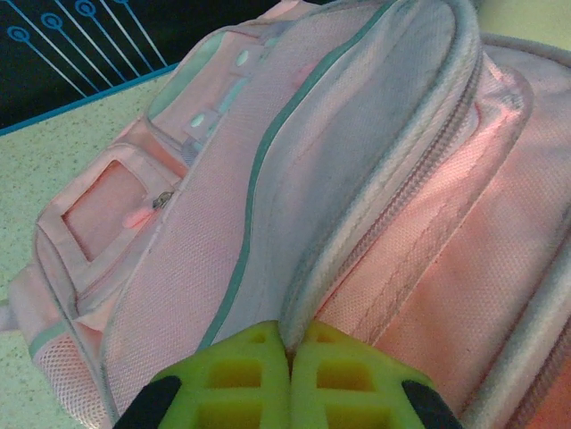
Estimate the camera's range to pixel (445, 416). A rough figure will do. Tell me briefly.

Along the camera's viewing axis, pixel (445, 416) is 2 inches out.

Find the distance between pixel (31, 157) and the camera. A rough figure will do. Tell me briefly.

From the lens, pixel (31, 157) is about 16 inches away.

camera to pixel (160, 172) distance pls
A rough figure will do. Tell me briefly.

Measured from the camera, pixel (160, 172) is 12 inches away.

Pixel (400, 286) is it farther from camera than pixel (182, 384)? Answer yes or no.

yes

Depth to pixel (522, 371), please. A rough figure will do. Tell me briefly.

Relative to the camera, pixel (522, 371) sits at a depth of 3 inches.

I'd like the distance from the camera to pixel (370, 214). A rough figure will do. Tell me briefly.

Pixel (370, 214) lies at roughly 3 inches from the camera.

